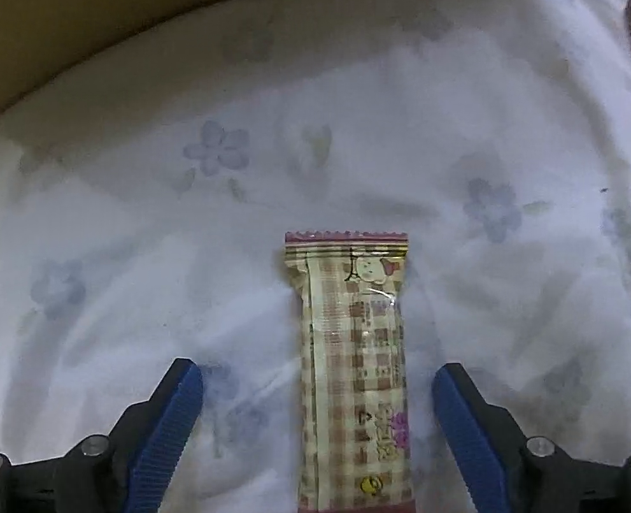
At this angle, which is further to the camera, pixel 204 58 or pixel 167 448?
pixel 204 58

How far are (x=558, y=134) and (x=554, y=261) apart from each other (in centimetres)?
5.0

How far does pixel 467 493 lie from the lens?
0.342 feet

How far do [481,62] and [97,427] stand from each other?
0.193 m

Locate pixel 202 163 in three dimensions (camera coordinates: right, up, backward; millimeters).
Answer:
(-38, 31, -124)

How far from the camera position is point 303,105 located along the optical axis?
0.127 metres

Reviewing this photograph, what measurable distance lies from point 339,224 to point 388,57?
0.067 metres

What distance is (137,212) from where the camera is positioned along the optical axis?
122 millimetres

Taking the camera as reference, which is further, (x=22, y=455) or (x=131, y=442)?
(x=22, y=455)

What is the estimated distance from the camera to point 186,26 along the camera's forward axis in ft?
0.432

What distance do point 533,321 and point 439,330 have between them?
0.034 meters

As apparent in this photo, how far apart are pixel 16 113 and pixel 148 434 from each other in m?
0.148

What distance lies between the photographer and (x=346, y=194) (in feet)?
0.401

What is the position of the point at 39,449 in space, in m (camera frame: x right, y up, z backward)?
(-0.104, -0.071, -0.107)

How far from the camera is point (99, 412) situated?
0.110 metres

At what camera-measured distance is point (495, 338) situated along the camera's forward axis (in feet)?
0.372

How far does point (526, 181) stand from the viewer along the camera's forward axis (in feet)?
0.401

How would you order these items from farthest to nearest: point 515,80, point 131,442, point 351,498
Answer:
point 515,80
point 351,498
point 131,442

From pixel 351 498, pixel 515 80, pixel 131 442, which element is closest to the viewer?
pixel 131 442

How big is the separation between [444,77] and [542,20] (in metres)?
0.069

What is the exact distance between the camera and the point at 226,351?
0.115 metres

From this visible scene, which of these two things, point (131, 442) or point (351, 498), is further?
point (351, 498)

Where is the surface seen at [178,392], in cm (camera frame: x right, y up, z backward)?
(-3.6, -3.5, -9.4)
